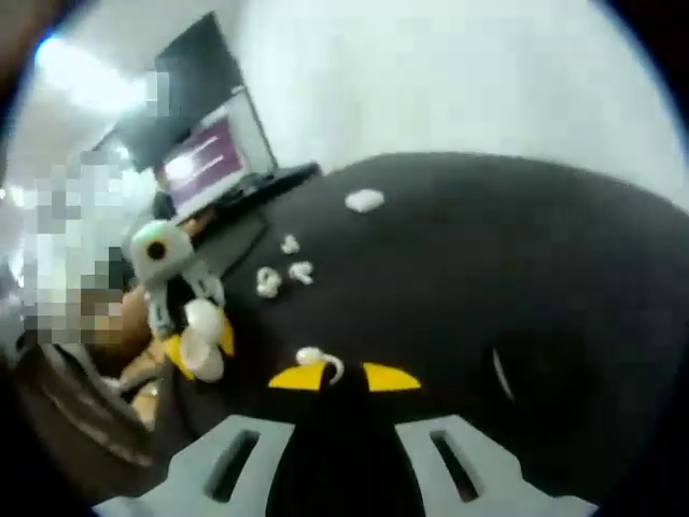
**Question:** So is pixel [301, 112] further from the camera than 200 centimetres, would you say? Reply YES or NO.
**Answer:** NO

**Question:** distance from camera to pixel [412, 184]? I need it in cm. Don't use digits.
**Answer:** thirty-six centimetres

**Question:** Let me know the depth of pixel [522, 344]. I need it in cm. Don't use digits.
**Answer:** nine centimetres

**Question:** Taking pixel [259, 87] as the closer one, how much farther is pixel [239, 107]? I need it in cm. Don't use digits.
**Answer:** forty-three centimetres

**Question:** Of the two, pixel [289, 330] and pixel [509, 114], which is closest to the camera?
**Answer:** pixel [289, 330]

